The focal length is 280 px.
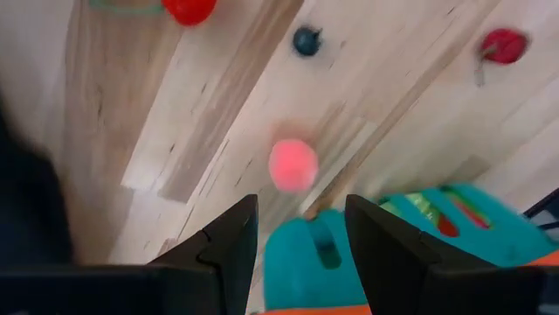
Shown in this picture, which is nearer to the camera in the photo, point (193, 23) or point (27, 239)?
point (193, 23)

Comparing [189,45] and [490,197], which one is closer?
[189,45]

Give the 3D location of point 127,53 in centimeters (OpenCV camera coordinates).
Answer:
(-7.5, -5.2, 13.7)

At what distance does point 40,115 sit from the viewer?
146 millimetres

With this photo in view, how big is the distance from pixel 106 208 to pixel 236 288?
0.159 metres

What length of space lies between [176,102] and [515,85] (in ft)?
0.731

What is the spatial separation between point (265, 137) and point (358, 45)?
0.250 ft

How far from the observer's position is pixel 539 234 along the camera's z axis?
17.5 cm

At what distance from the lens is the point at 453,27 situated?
0.523 ft

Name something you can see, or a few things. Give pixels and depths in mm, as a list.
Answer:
- pink ball [293, 164]: 159 mm

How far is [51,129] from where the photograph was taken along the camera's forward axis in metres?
0.152

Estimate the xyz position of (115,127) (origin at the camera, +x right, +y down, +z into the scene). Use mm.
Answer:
(-93, -18, 158)

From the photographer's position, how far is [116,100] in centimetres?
14.9

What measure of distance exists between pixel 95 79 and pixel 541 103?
293 mm

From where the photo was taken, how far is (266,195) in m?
0.212

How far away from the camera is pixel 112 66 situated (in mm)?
139

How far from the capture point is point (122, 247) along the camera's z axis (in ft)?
0.706

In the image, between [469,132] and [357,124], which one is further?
[469,132]
